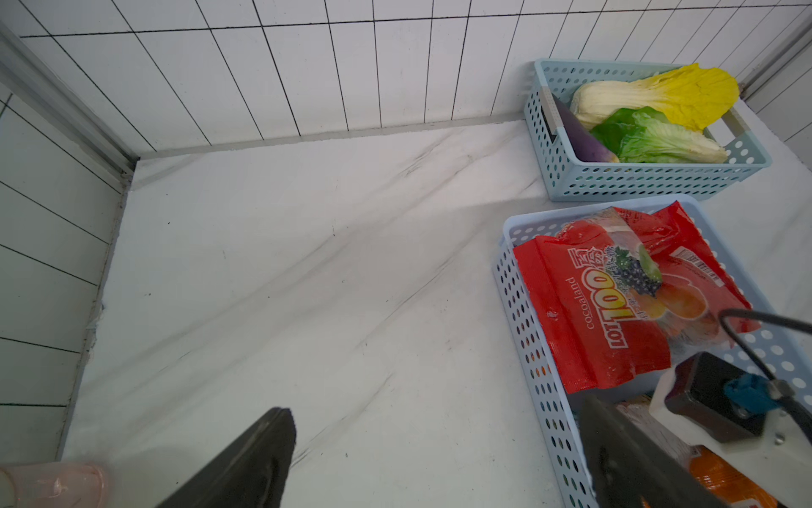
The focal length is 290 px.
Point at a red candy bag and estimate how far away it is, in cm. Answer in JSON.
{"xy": [630, 286], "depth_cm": 23.6}
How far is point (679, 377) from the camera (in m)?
0.182
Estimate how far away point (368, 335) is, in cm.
32.2
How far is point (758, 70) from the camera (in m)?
0.552
